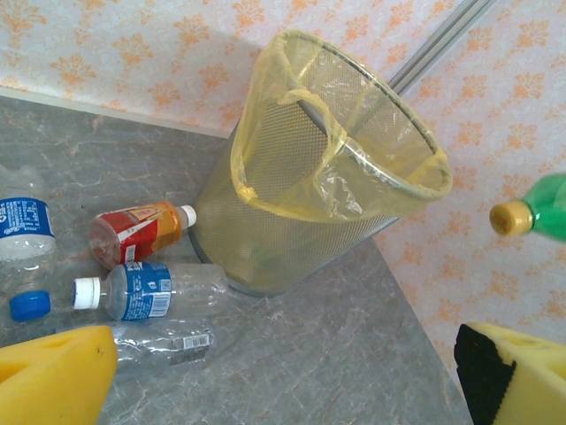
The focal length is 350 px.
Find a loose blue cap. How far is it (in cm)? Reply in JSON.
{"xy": [29, 305], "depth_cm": 31.2}
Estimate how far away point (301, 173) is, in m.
0.32
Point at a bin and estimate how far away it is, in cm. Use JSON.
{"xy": [292, 239], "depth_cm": 39.8}
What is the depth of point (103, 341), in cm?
9.0
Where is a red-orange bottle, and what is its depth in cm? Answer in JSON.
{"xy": [137, 232], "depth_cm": 39.0}
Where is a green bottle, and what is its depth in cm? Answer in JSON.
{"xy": [535, 211], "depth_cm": 29.1}
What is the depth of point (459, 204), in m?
0.72
